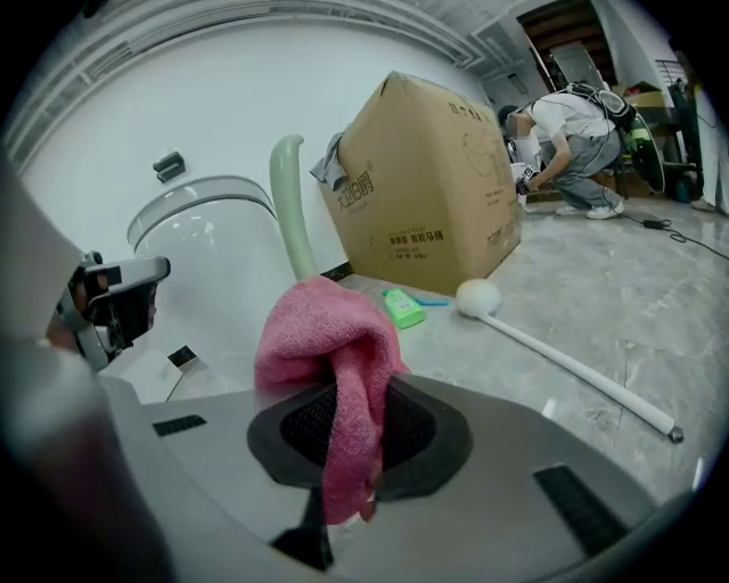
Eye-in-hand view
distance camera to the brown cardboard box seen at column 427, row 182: 38.7 cm
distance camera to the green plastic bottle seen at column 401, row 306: 47.8 cm
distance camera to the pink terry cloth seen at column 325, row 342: 8.3 cm
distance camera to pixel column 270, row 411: 5.5 cm
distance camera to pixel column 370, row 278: 92.9 cm
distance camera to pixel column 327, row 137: 92.0 cm
